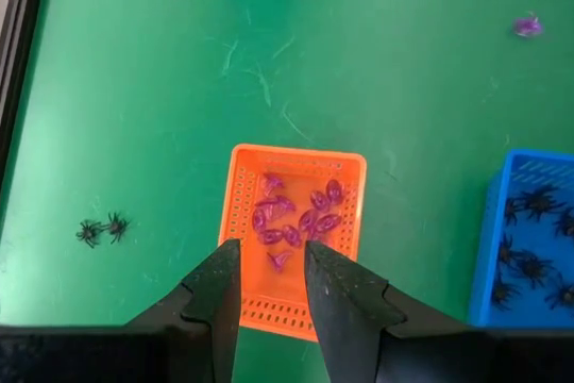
[request] Need the left-right offset of the orange tray at pixel x=275, y=313 wrt the fingertips. (in inches) Number only. Positive means right.
[reply] +0.7
[request] Need the left-right offset of the small black spider at pixel x=533, y=269 wrt the fingertips. (in inches) Number only. Positive means right.
[reply] +9.1
[request] Need the left-right offset of the blue tray at pixel x=535, y=169 wrt the fingertips. (in inches) Number only. Use signs: + is right.
[reply] +8.6
[request] Report the depth value at the blue tray at pixel x=535, y=169. (in inches) Number only.
[reply] 10.4
[request] Please report the up or down distance, in the wrist camera image, between the gripper's pointing line and the orange tray at pixel x=275, y=313. (in inches) Number only. Positive means up.
[reply] -5.8
[request] What is the up/down distance the TCP must travel in the tool frame to align with the small black spider at pixel x=533, y=269? (in inches) Number only. Use signs: + is up.
[reply] -3.9
